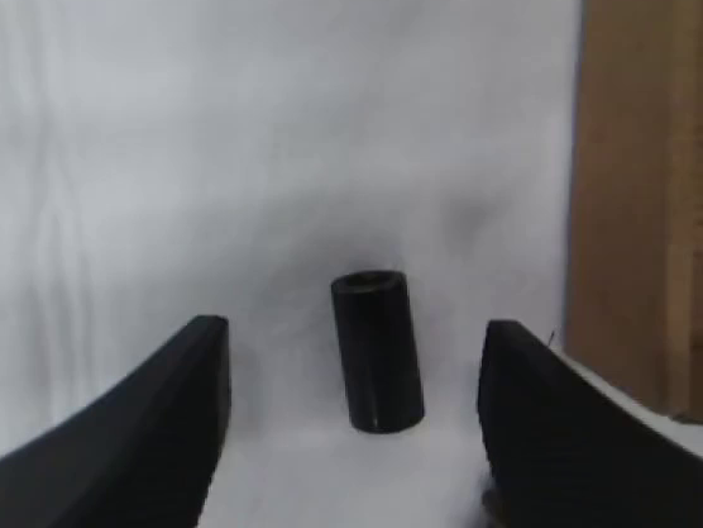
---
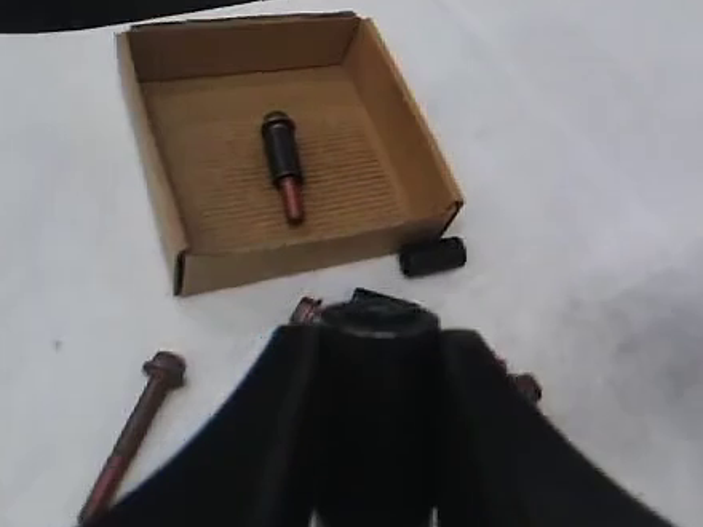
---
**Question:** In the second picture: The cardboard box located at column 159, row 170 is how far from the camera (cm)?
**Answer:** Roughly 38.7 centimeters.

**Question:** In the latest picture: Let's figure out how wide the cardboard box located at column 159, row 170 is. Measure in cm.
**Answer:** Something like 16.0 centimeters.

